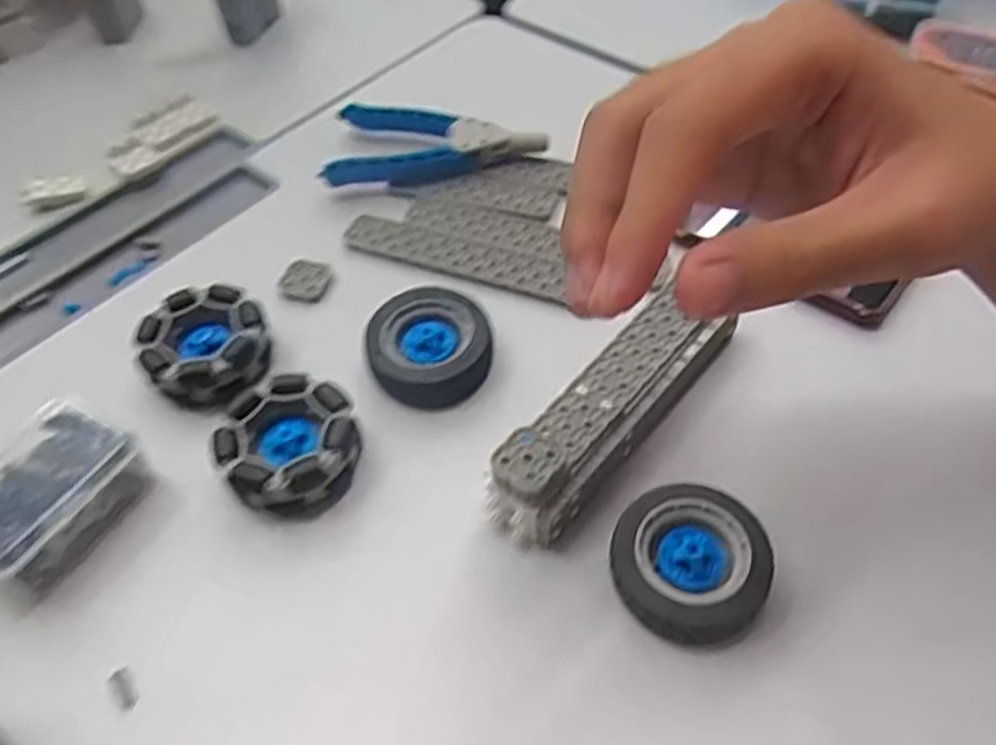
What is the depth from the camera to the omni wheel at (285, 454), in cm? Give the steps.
Edge pixels: (210, 445), (362, 445)
True size across the view ≈ 6.7 cm
Size in the image = 362 - 210 = 152 px
Focal length ≈ 810 px
Depth = focal length * true size / size in the image = 810 * 6.7 / 152 = 35.7 cm
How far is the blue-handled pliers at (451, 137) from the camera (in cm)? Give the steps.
Edge pixels: (319, 175), (549, 139)
True size across the view ≈ 14.1 cm
Size in the image = sqrt((549 - 319)^2 + (175 - 139)^2) = 233 px
Depth = focal length * true size / size in the image = 810 * 14.1 / 233 = 49.0 cm
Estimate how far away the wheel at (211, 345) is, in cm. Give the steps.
Edge pixels: (134, 342), (272, 342)
True size across the view ≈ 6.8 cm
Size in the image = 272 - 134 = 138 px
Depth = focal length * true size / size in the image = 810 * 6.8 / 138 = 39.9 cm
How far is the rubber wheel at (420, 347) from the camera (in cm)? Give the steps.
Edge pixels: (364, 347), (493, 347)
True size across the view ≈ 6.2 cm
Size in the image = 493 - 364 = 129 px
Depth = focal length * true size / size in the image = 810 * 6.2 / 129 = 38.9 cm
